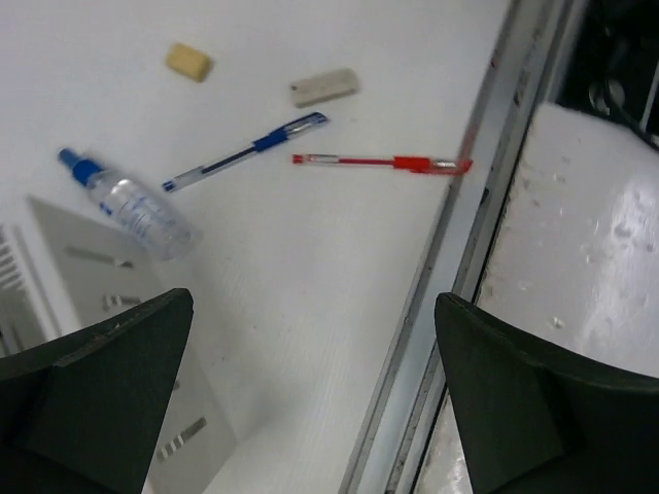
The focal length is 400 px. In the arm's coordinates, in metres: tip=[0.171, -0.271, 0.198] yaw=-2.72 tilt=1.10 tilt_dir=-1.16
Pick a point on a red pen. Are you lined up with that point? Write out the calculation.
Red pen: at (413, 164)
Going straight down, the gripper lands at: (315, 321)
Error right in the picture ~ 0.081 m
Error up in the picture ~ 0.130 m
Picture right, in the arm's axes = (cos(yaw), sin(yaw)) = (cos(-2.72), sin(-2.72)) = (-0.912, -0.409)
Picture up, in the arm's axes = (-sin(yaw), cos(yaw)) = (0.409, -0.912)
Move = error right * picture right + error up * picture up = 0.081 * (-0.912, -0.409) + 0.130 * (0.409, -0.912) = (-0.021, -0.152) m
Goal = tip + move = (0.171, -0.271) + (-0.021, -0.152) = (0.150, -0.423) m
Distance to move = sqrt((-0.021)**2 + (-0.152)**2) = 0.153 m
Lined up (within 0.02 m)? 0.153 >= 0.02, so no
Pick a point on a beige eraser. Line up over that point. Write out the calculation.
Beige eraser: at (186, 61)
Going straight down, the gripper lands at: (315, 321)
Error right in the picture ~ -0.113 m
Error up in the picture ~ 0.220 m
Picture right, in the arm's axes = (cos(yaw), sin(yaw)) = (cos(-2.72), sin(-2.72)) = (-0.912, -0.409)
Picture up, in the arm's axes = (-sin(yaw), cos(yaw)) = (0.409, -0.912)
Move = error right * picture right + error up * picture up = -0.113 * (-0.912, -0.409) + 0.220 * (0.409, -0.912) = (0.193, -0.154) m
Goal = tip + move = (0.171, -0.271) + (0.193, -0.154) = (0.364, -0.425) m
Distance to move = sqrt(0.193**2 + (-0.154)**2) = 0.247 m
Lined up already (within 0.02 m)? 0.247 >= 0.02, so no
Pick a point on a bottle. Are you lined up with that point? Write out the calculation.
Bottle: at (149, 220)
Going straight down, the gripper lands at: (315, 321)
Error right in the picture ~ -0.128 m
Error up in the picture ~ 0.075 m
Picture right, in the arm's axes = (cos(yaw), sin(yaw)) = (cos(-2.72), sin(-2.72)) = (-0.912, -0.409)
Picture up, in the arm's axes = (-sin(yaw), cos(yaw)) = (0.409, -0.912)
Move = error right * picture right + error up * picture up = -0.128 * (-0.912, -0.409) + 0.075 * (0.409, -0.912) = (0.147, -0.016) m
Goal = tip + move = (0.171, -0.271) + (0.147, -0.016) = (0.318, -0.287) m
Distance to move = sqrt(0.147**2 + (-0.016)**2) = 0.148 m
Lined up (within 0.02 m)? 0.148 >= 0.02, so no
